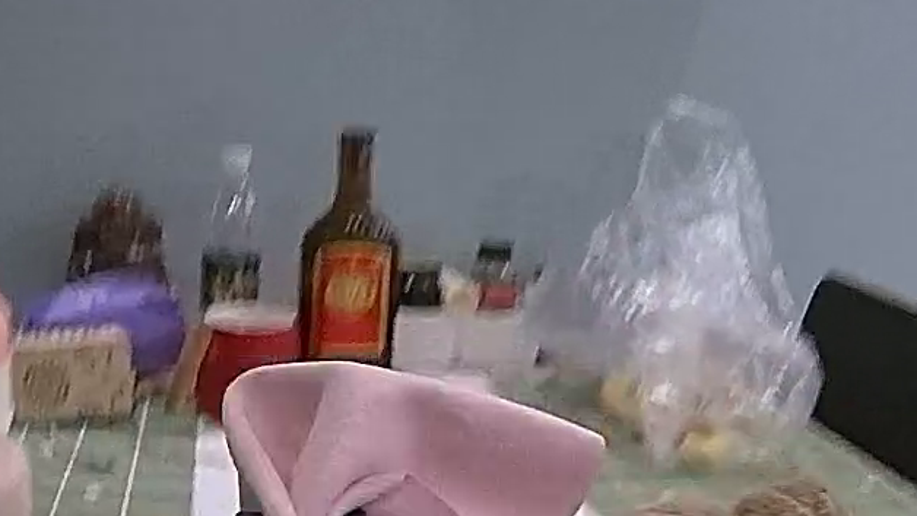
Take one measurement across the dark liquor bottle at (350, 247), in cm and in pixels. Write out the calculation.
Physical size ≈ 9.3 cm
Endpoints: (301, 247), (397, 247)
Apparent size = 397 - 301 = 96 px
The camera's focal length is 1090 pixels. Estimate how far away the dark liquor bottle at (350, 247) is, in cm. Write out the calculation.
Depth = focal length × physical size / apparent size = 1090 × 9.3 / 96 = 105.6 cm
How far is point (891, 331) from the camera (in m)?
0.99
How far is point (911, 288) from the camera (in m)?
1.33
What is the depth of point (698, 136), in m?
1.16
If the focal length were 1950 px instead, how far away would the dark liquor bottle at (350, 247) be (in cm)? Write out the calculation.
Depth = focal length × physical size / apparent size = 1950 × 9.3 / 96 = 188.9 cm
